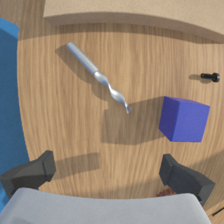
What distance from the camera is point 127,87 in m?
0.138

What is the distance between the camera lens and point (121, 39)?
0.127m

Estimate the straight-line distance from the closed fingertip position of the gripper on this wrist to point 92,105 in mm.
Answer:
60

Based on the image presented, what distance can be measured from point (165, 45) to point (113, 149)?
4.89 inches

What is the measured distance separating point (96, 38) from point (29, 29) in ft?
0.262

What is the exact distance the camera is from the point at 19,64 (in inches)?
5.09

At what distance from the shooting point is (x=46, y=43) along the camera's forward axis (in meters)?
0.126

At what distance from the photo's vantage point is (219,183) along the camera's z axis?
0.177 m

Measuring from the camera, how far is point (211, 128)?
151mm

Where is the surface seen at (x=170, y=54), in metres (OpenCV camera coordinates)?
(0.061, -0.059, 0.131)

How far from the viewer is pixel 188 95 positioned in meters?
0.141

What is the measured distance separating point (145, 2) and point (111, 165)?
0.174 m

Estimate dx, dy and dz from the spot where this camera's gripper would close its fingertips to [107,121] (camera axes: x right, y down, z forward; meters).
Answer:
(-0.001, -0.037, 0.028)

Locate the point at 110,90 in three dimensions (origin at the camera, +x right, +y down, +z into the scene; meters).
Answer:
(-0.001, -0.020, 0.130)

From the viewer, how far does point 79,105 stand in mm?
142

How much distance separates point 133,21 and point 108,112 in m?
0.095

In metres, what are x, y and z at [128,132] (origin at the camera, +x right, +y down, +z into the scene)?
(0.018, 0.022, 0.150)

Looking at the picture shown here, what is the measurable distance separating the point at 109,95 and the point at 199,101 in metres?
0.104

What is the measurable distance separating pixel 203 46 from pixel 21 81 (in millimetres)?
211

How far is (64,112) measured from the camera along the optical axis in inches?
5.64
